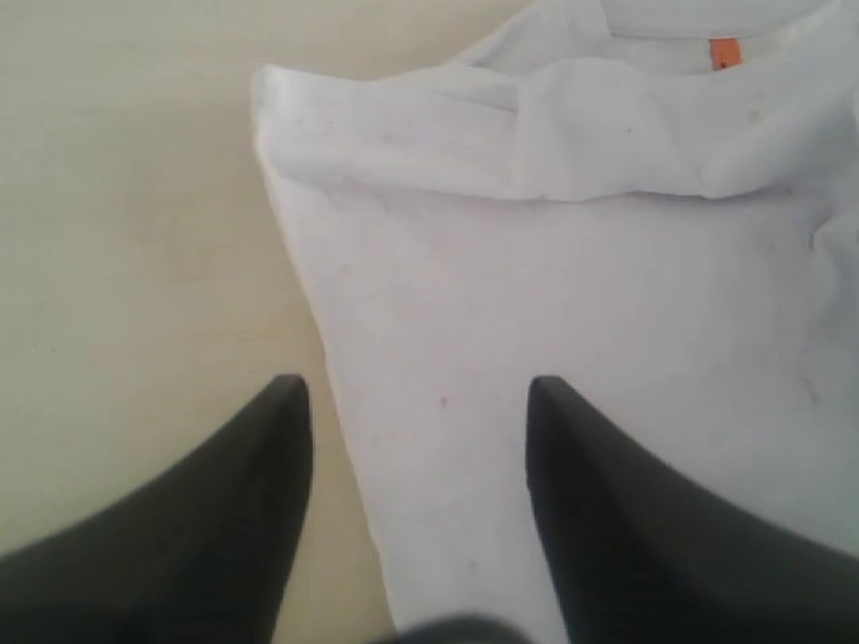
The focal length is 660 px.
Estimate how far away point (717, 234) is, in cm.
30.8
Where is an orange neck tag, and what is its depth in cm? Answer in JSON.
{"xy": [724, 55], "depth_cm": 33.3}
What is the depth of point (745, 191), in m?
0.314
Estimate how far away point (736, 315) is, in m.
0.299
